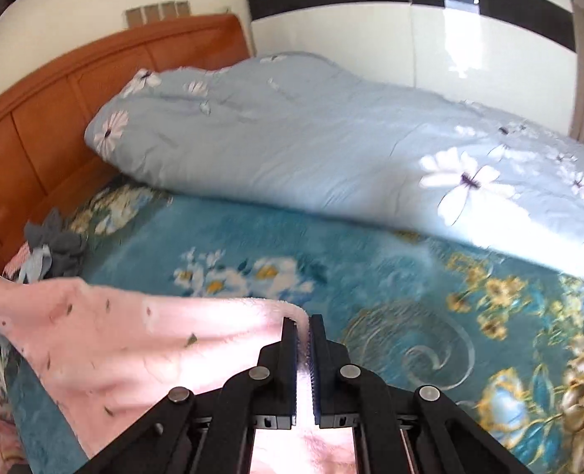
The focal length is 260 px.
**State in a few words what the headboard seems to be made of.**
Brown wood

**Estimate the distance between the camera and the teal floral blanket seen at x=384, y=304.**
28.2 cm

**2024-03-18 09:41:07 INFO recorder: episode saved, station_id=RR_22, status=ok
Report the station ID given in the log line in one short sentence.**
The station ID is RR_22.

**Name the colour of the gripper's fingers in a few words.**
Black

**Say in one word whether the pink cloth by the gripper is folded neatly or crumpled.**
Crumpled

